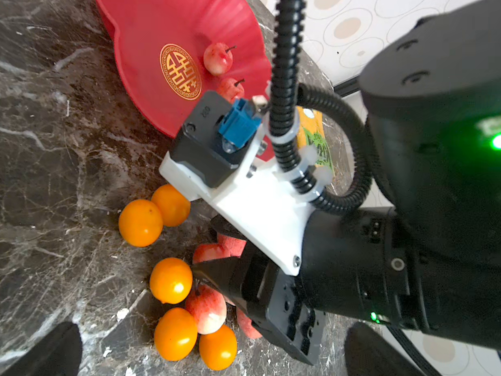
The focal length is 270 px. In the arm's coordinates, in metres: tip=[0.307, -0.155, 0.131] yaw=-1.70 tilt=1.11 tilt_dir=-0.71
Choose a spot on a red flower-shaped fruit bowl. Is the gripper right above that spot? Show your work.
Red flower-shaped fruit bowl: at (171, 4)
Going straight down, the gripper lands at: (69, 319)
Offset right in the image ≈ 0.051 m
Offset up in the image ≈ 0.299 m
Image right, in the arm's axes = (cos(yaw), sin(yaw)) = (cos(-1.70), sin(-1.70)) = (-0.129, -0.992)
Image up, in the arm's axes = (-sin(yaw), cos(yaw)) = (0.992, -0.129)
Move = offset right × image right + offset up × image up = 0.051 × (-0.129, -0.992) + 0.299 × (0.992, -0.129) = (0.290, -0.089) m
Target = tip + move = (0.307, -0.155) + (0.290, -0.089) = (0.597, -0.244) m
Distance to move = √(0.290² + (-0.089)²) = 0.303 m
Lined up (within 0.02 m)? 0.303 ≥ 0.02, so no
